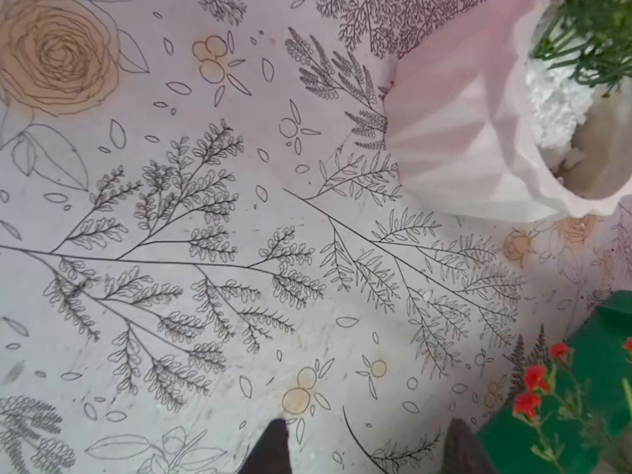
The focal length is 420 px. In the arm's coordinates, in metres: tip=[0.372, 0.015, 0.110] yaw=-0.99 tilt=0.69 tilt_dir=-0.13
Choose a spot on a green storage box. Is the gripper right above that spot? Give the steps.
Green storage box: pixel (505, 444)
Spot straight below the gripper: (267, 331)
Gap right in the picture ≈ 0.117 m
Gap up in the picture ≈ -0.064 m
Picture right, in the arm's axes = (cos(yaw), sin(yaw)) = (cos(-0.99), sin(-0.99)) = (0.549, -0.836)
Picture up, in the arm's axes = (-sin(yaw), cos(yaw)) = (0.836, 0.549)
Move = gap right * picture right + gap up * picture up = 0.117 * (0.549, -0.836) + (-0.064) * (0.836, 0.549) = (0.011, -0.133) m
Target = tip + move = (0.372, 0.015) + (0.011, -0.133) = (0.383, -0.118) m
Distance to move = sqrt(0.011^2 + (-0.133)^2) = 0.133 m
Lined up (within 0.02 m)? 0.133 >= 0.02, so no
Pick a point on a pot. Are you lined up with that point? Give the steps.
Pot: pixel (463, 150)
Spot straight below the gripper: (267, 331)
Gap right in the picture ≈ 0.058 m
Gap up in the picture ≈ 0.068 m
Picture right, in the arm's axes = (cos(yaw), sin(yaw)) = (cos(-0.99), sin(-0.99)) = (0.549, -0.836)
Picture up, in the arm's axes = (-sin(yaw), cos(yaw)) = (0.836, 0.549)
Move = gap right * picture right + gap up * picture up = 0.058 * (0.549, -0.836) + 0.068 * (0.836, 0.549) = (0.089, -0.011) m
Target = tip + move = (0.372, 0.015) + (0.089, -0.011) = (0.461, 0.004) m
Distance to move = sqrt(0.089^2 + (-0.011)^2) = 0.090 m
Lined up (within 0.02 m)? 0.090 >= 0.02, so no
